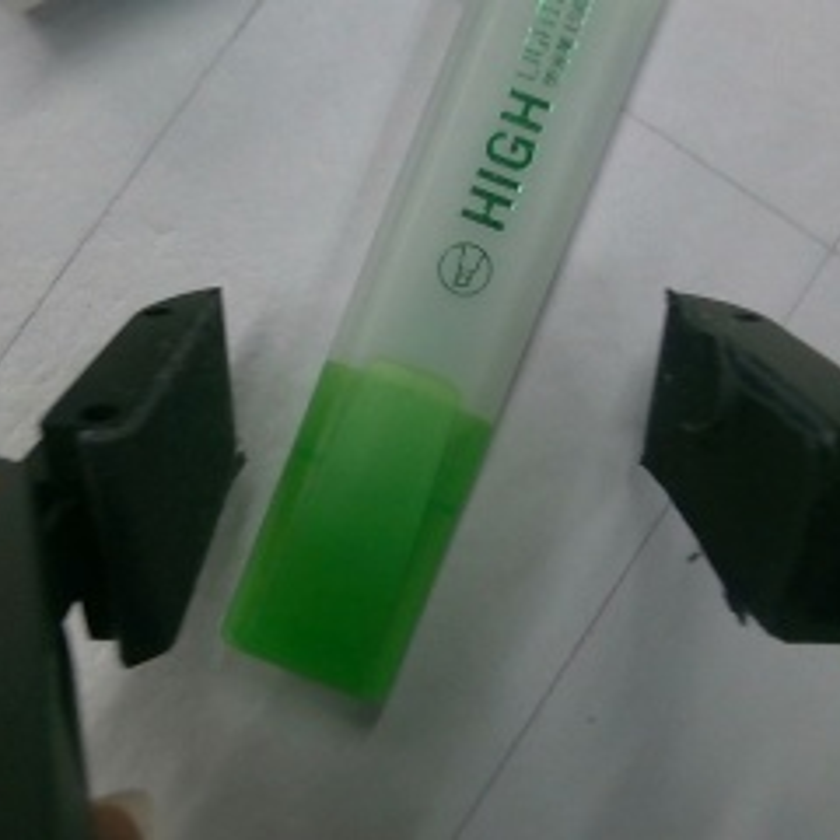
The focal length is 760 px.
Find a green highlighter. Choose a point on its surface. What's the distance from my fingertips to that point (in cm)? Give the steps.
Where the fingertips would meet: at (425, 387), depth ≈ 10.8 cm
Green highlighter: at (523, 113), depth ≈ 9.9 cm
Forward = object depth - fingertip depth = 9.9 - 10.8 = -0.9 cm
Right of the fingertips ≈ 1.2 cm
Down from the fingertips ≈ -3.5 cm
Straight-line distance = sqrt(forward^2 + right^2 + down^2) = sqrt((-0.9)^2 + 1.2^2 + (-3.5)^2) = 3.8 cm
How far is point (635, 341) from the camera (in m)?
0.112
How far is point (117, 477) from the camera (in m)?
0.069
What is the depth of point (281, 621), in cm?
9.6
